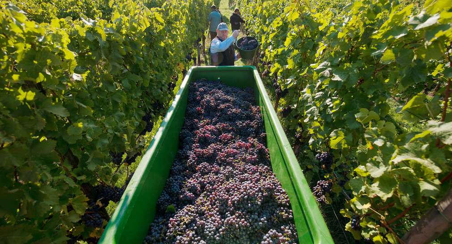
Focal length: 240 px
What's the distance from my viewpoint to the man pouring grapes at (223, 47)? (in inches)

Estimated at 183.5 in.

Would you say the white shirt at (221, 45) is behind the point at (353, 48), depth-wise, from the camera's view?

yep

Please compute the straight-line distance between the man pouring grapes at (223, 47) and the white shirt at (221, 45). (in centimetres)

Estimated: 5.1 cm.

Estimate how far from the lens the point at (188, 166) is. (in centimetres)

Its depth is about 234.5 cm.

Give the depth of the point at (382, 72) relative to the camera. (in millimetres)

Approximately 1781 mm.

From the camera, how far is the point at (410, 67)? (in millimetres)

1440 mm, roughly.

